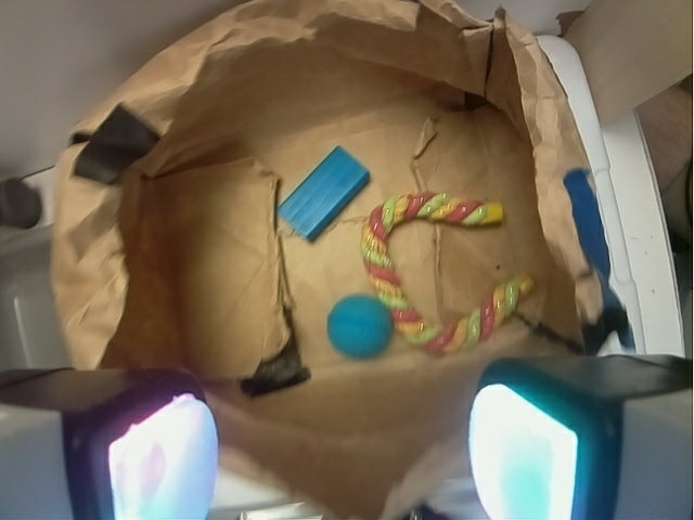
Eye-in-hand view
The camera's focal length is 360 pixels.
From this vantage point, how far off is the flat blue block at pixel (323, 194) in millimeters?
Approx. 238 millimeters
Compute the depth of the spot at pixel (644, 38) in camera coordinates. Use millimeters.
Approx. 179 millimeters
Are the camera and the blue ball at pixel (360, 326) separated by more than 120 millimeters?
Yep
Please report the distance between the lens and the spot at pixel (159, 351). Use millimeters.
Approx. 237 millimeters
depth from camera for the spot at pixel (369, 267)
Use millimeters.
Approx. 235 millimeters
